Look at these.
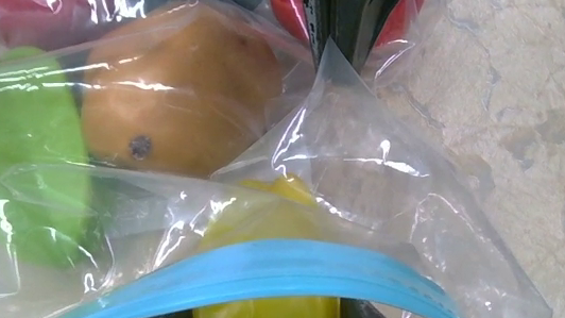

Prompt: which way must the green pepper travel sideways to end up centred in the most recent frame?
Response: right

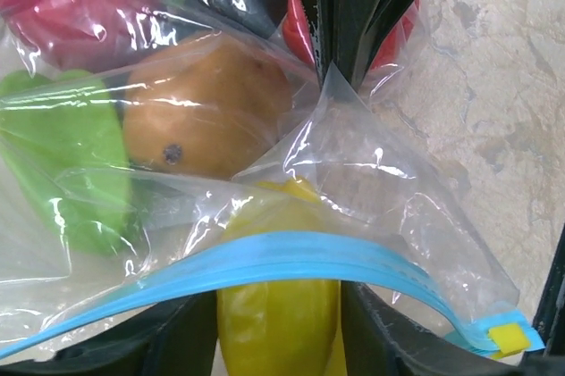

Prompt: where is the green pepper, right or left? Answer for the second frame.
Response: left

